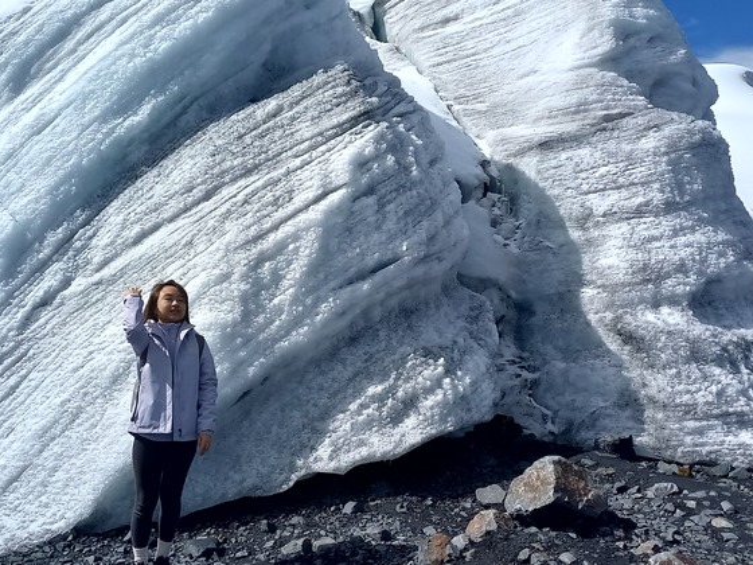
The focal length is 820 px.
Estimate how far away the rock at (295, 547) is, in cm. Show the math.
Edges: (280, 551), (312, 544)
True span ≈ 22.9 cm
Apparent span = √((312 − 280)² + (551 − 544)²) = 33 px
Depth = focal length × true span ÷ apparent span = 820 × 22.9 ÷ 33 = 569.0 cm
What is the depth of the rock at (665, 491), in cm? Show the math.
Edges: (646, 493), (678, 486)
True span ≈ 25.8 cm
Apparent span = √((678 − 646)² + (493 − 486)²) = 33 px
Depth = focal length × true span ÷ apparent span = 820 × 25.8 ÷ 33 = 641.1 cm
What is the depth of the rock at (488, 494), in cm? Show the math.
Edges: (475, 497), (506, 492)
True span ≈ 24.1 cm
Apparent span = √((506 − 475)² + (497 − 492)²) = 31 px
Depth = focal length × true span ÷ apparent span = 820 × 24.1 ÷ 31 = 637.5 cm
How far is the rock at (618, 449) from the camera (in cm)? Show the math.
Edges: (594, 449), (634, 445)
True span ≈ 35.5 cm
Apparent span = √((634 − 594)² + (449 − 445)²) = 40 px
Depth = focal length × true span ÷ apparent span = 820 × 35.5 ÷ 40 = 727.8 cm
